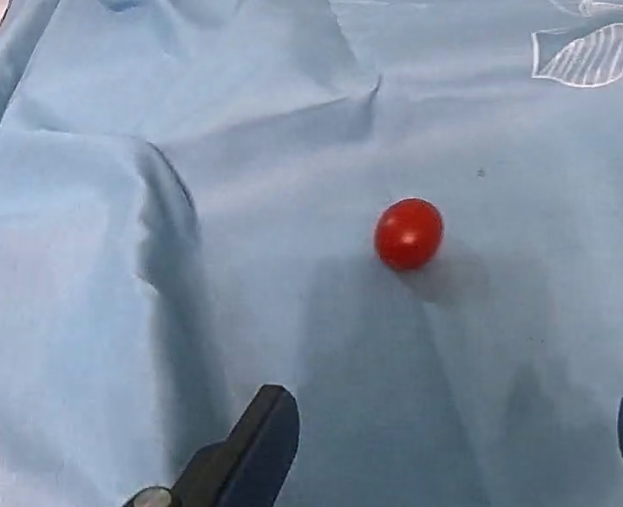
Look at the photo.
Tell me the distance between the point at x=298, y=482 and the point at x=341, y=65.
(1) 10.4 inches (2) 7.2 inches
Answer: (2) 7.2 inches
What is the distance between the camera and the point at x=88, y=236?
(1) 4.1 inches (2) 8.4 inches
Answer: (2) 8.4 inches
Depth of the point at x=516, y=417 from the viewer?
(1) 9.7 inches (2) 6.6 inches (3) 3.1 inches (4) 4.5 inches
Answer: (2) 6.6 inches
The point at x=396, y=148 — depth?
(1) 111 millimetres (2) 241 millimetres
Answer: (2) 241 millimetres
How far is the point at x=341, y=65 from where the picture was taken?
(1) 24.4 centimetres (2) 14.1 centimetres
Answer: (1) 24.4 centimetres
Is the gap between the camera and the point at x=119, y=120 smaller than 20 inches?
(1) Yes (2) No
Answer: (1) Yes
